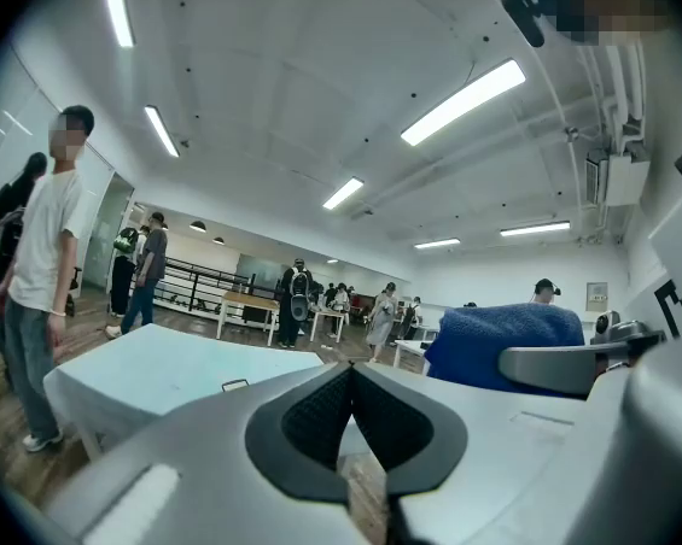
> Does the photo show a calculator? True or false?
False.
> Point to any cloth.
column 503, row 344
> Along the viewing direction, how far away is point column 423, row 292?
19.1 feet.
